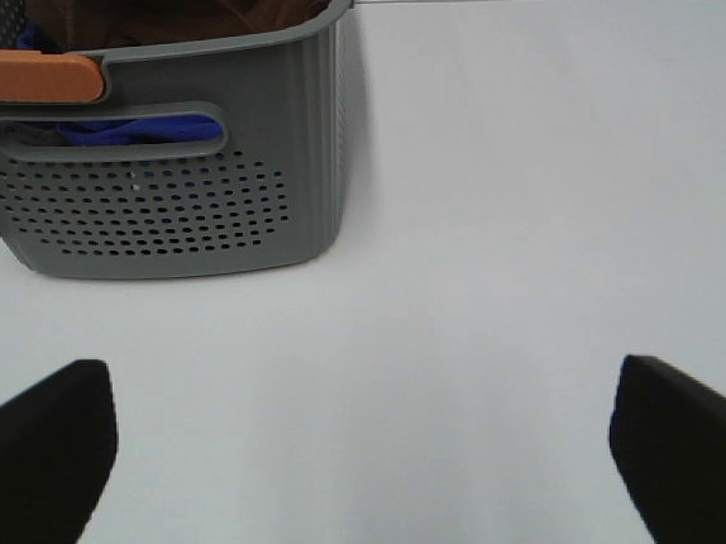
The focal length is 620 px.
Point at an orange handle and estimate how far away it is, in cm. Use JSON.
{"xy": [22, 76], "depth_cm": 29.3}
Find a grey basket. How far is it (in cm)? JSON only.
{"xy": [249, 199], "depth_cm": 38.4}
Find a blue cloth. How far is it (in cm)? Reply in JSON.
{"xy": [171, 129], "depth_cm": 33.8}
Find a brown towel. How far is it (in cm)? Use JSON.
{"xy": [86, 5], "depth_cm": 46.4}
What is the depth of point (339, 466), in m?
0.358
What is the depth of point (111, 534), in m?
0.336
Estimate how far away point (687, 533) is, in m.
0.099
